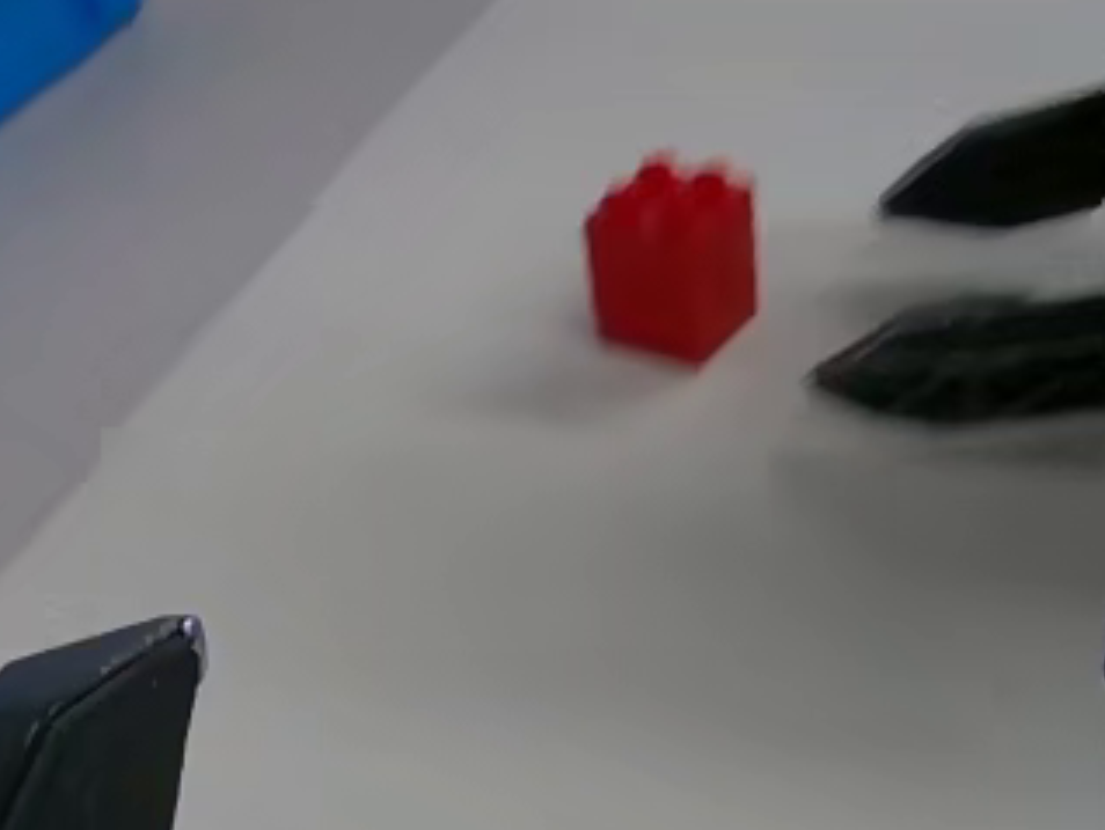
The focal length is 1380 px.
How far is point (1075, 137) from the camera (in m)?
0.318
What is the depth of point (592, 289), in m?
0.347
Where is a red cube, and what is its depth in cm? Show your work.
Pixel: (672, 262)
Edges: (670, 161), (670, 362)
Apparent span = 362 − 161 = 201 px
True span ≈ 4.8 cm
Distance from the camera = focal length × true span / apparent span = 1380 × 4.8 / 201 = 33.0 cm
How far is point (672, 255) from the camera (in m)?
0.325
